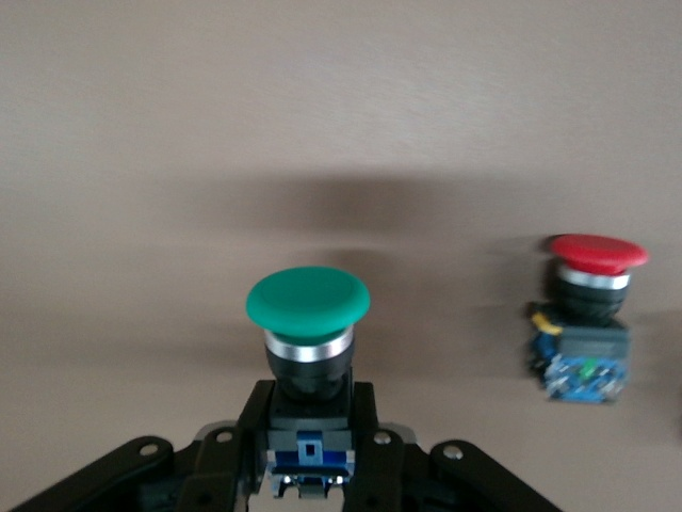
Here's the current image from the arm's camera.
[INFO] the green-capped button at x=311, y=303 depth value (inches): 4.9
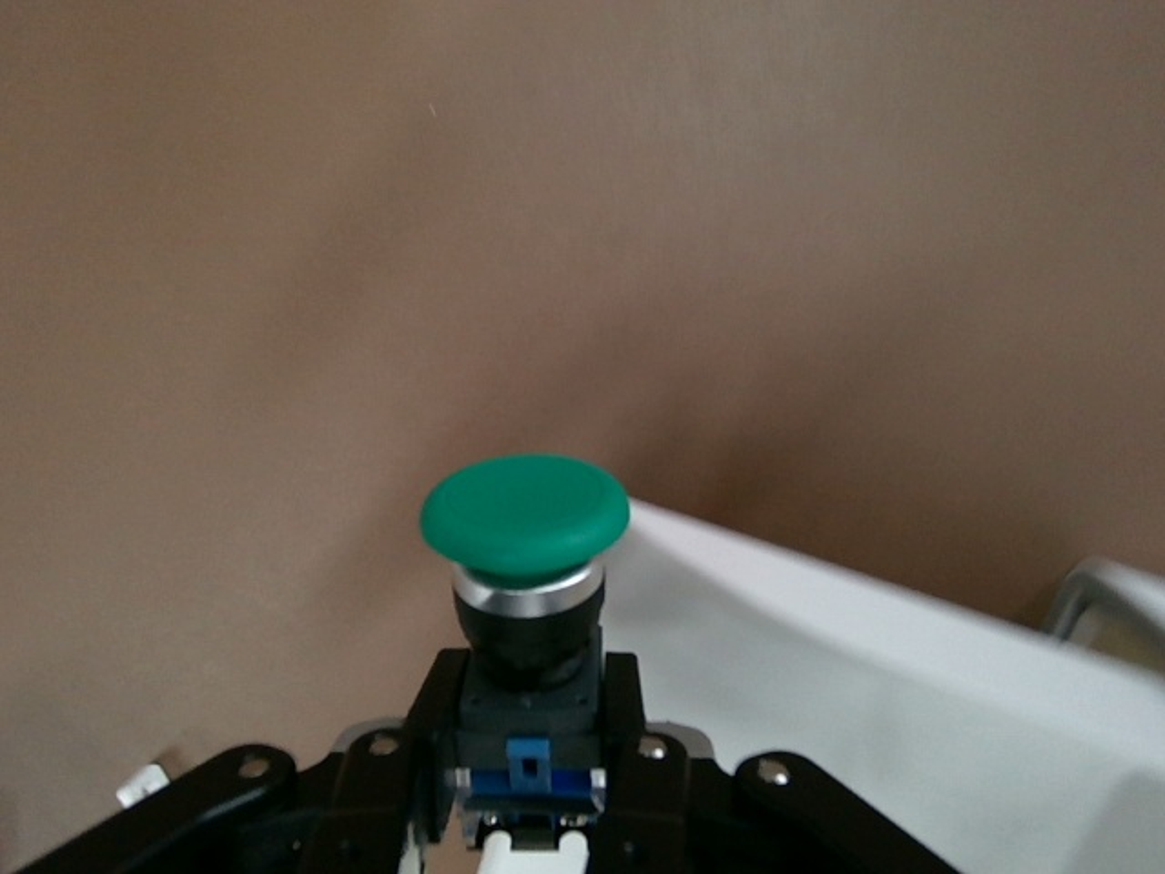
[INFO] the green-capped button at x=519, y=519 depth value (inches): 4.9
